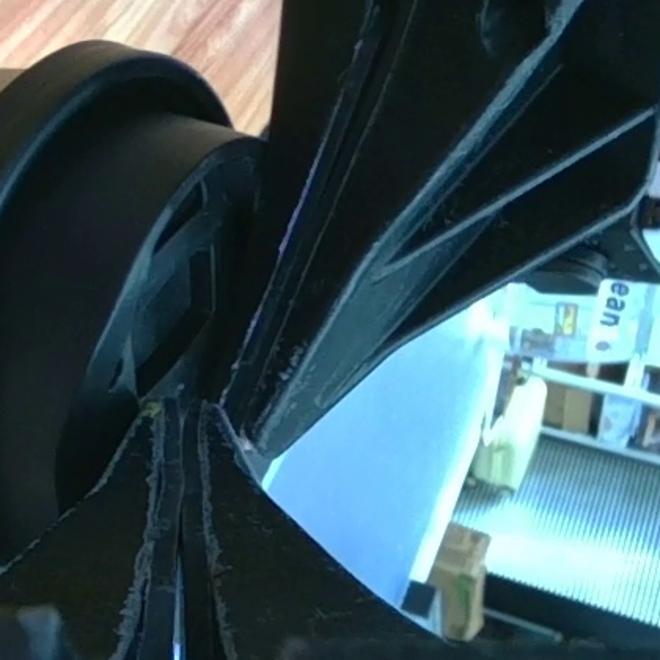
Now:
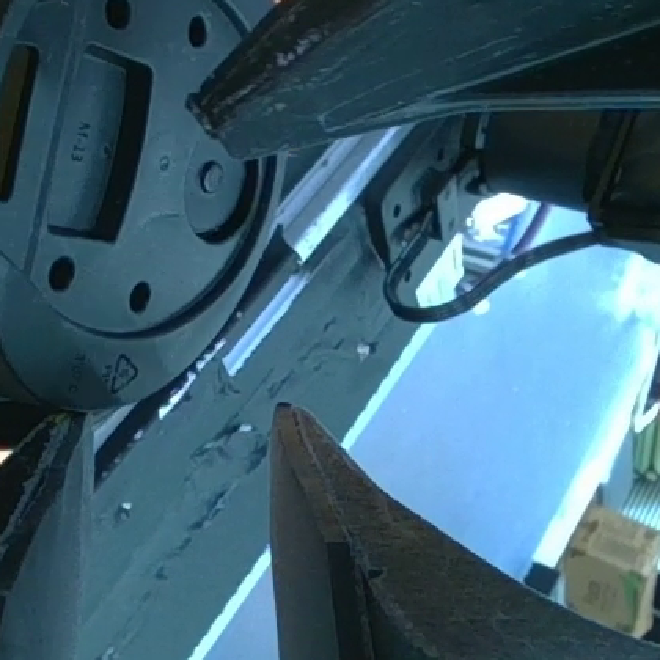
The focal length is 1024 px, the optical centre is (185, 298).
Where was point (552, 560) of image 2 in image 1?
[423, 576]
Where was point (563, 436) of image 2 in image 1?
[430, 457]
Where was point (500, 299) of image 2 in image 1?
hidden
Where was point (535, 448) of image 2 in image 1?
[408, 471]
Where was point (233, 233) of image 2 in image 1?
moved
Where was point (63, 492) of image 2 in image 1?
on the gripper
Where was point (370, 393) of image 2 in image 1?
hidden
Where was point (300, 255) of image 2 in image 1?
hidden
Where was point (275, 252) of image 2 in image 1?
hidden
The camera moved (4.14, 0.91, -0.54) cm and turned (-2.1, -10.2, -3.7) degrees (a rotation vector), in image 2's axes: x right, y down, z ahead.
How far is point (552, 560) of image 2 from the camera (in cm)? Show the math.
Same point in image 1: (423, 576)
Lens distortion: small
Corrected for the turn = (423, 576) rotated by (2.1, 10.2, 3.7) degrees = (603, 572)
Parallax in x = 603 - 552 = 51 px
Pixels from centre = 603 - 185 = 418 px
Depth = (focal length × move right - pixels from centre × move ahead) / parallax = (1024 × 4.14 - 418 × (-0.54)) / 51 = (4239.36 - (-225.72)) / 51 = 4465.08 / 51 = 87.6 cm
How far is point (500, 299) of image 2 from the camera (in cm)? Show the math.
Same point in image 1: hidden, so can't triangulate
Estimated depth ≈ 59.3 cm
